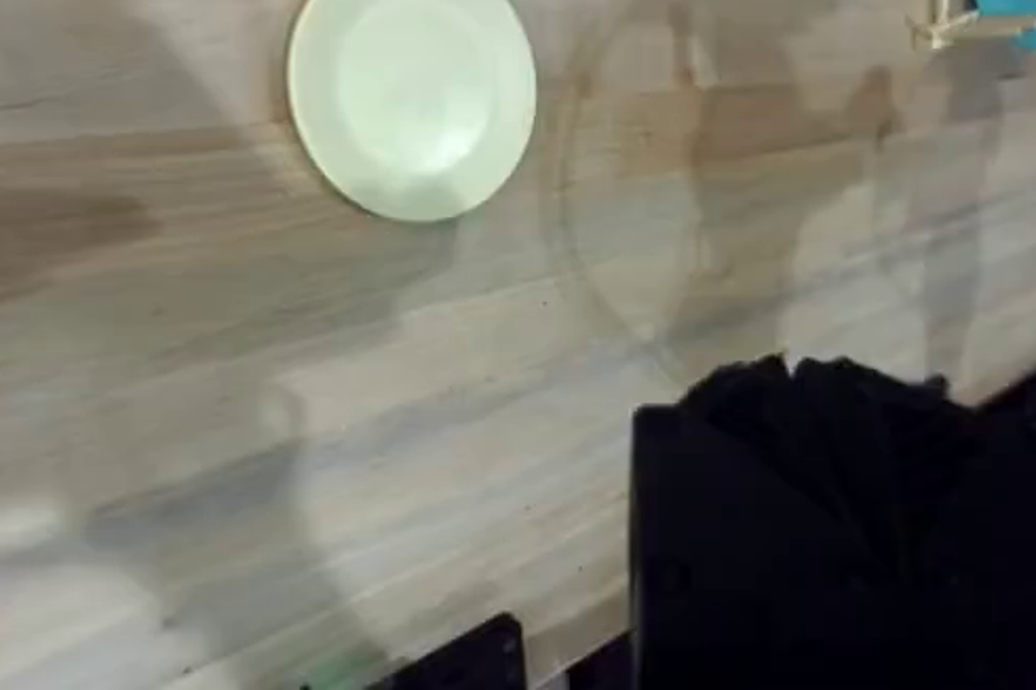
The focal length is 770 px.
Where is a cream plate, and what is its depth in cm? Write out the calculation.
Position in the image: (412, 70)
Endpoints: (290, 84), (534, 84)
Apparent size = 534 − 290 = 244 px
Physical size ≈ 11.2 cm
Depth = focal length × physical size / apparent size = 770 × 11.2 / 244 = 35.3 cm
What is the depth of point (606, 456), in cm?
47.7
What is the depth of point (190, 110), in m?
0.286
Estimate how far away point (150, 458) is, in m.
0.306
